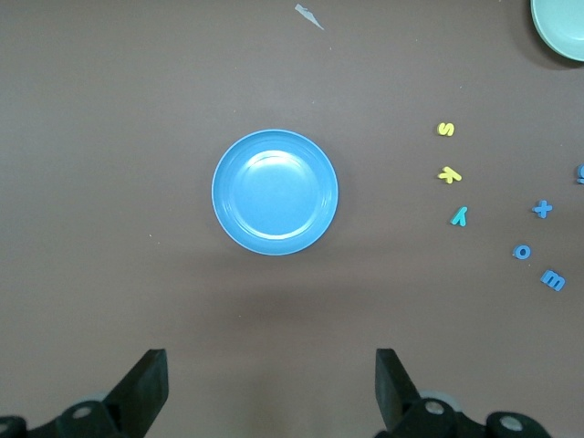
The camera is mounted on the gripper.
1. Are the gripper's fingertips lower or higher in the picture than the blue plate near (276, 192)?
lower
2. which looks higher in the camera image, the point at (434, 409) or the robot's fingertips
the robot's fingertips
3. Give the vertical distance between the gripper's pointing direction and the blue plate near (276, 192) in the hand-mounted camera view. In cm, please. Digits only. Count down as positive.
-7.6
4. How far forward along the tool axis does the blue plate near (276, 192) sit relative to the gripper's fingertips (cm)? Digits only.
41.5
